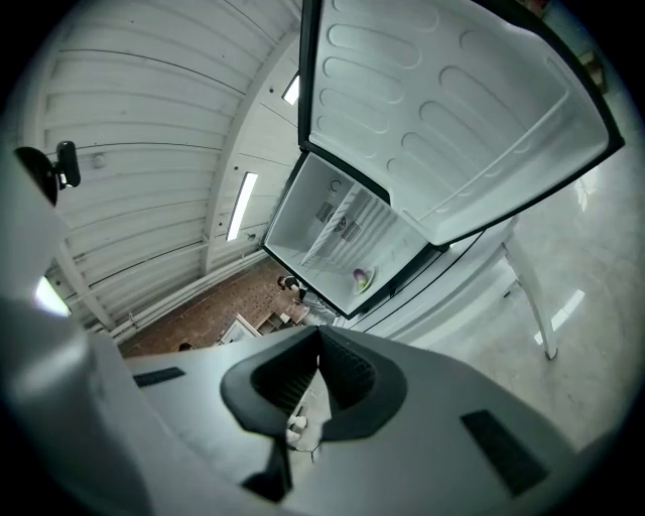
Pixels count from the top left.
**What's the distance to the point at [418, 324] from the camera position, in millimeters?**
336

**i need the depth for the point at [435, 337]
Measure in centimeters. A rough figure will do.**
41

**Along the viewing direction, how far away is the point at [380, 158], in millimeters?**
264

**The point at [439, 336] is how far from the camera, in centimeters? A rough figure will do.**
40

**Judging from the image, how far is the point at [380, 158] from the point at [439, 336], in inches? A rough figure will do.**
22

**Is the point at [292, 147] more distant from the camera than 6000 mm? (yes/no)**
No.

